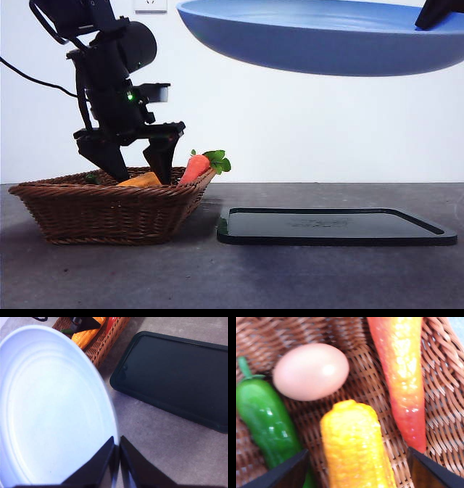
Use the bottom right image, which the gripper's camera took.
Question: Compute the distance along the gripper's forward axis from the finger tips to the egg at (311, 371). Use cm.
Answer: around 2.7 centimetres

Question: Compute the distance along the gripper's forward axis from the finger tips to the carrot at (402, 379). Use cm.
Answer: around 2.4 centimetres

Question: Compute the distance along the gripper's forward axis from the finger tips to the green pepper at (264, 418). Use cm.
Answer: around 1.7 centimetres

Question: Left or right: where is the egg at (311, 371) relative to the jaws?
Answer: left

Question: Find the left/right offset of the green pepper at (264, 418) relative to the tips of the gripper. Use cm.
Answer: left 7.1 centimetres

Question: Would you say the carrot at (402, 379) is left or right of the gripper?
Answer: right

